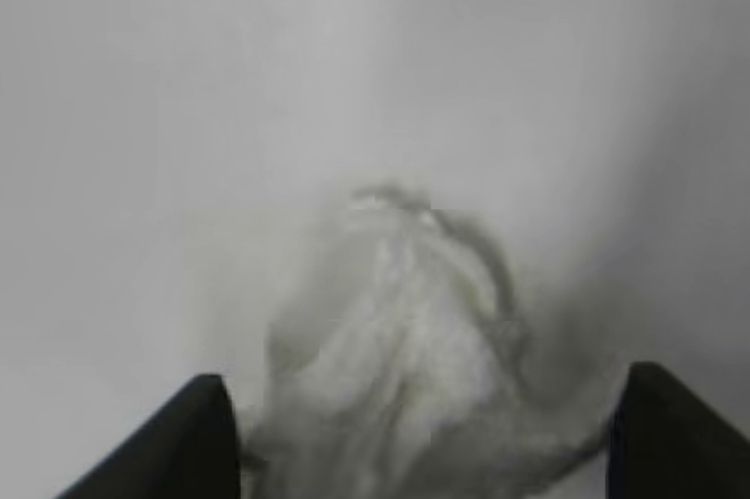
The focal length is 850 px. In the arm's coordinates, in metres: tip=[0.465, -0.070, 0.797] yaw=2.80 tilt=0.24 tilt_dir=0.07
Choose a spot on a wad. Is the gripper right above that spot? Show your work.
Wad: pixel (405, 400)
Where the gripper would land: (426, 441)
Error right in the picture ≈ -0.003 m
Error up in the picture ≈ 0.004 m
Picture right, in the arm's axes = (cos(yaw), sin(yaw)) = (cos(2.80), sin(2.80)) = (-0.942, 0.335)
Picture up, in the arm's axes = (-sin(yaw), cos(yaw)) = (-0.335, -0.942)
Move = error right × picture right + error up × picture up = -0.003 × (-0.942, 0.335) + 0.004 × (-0.335, -0.942) = (0.001, -0.005) m
New position = tip + move = (0.465, -0.070) + (0.001, -0.005) = (0.466, -0.075) m
Distance to move = √(0.001² + (-0.005)²) = 0.005 m
Lined up (within 0.02 m)? 0.005 < 0.02, so yes
